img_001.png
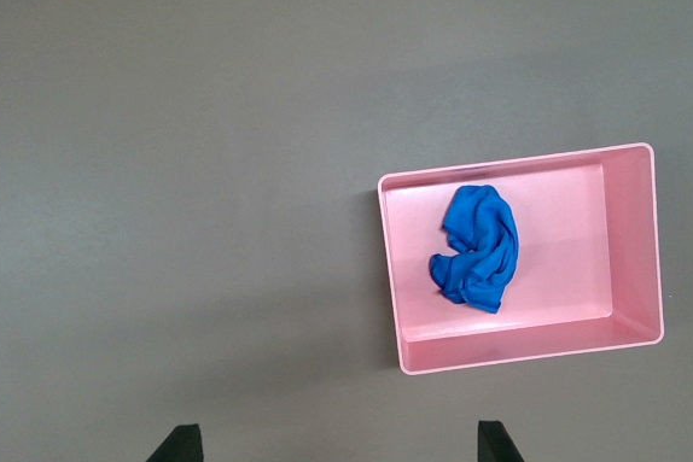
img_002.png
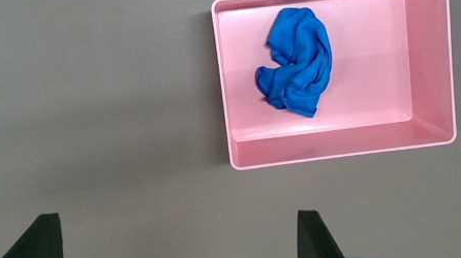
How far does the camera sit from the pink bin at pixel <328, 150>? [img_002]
23.1 inches
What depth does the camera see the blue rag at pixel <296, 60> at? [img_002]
24.1 inches
